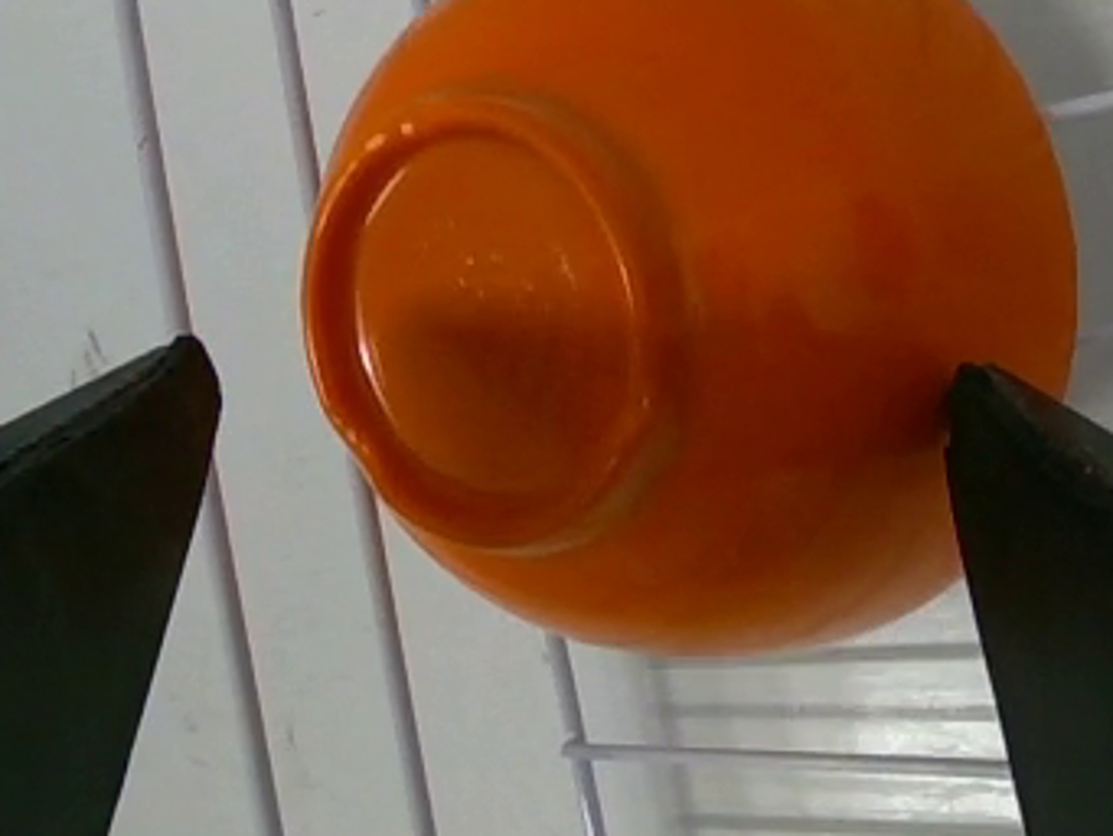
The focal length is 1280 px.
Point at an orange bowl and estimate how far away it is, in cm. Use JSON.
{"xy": [687, 200], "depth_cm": 13.4}
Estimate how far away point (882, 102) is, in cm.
14.5
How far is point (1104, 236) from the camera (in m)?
0.189
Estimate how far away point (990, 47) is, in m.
0.165
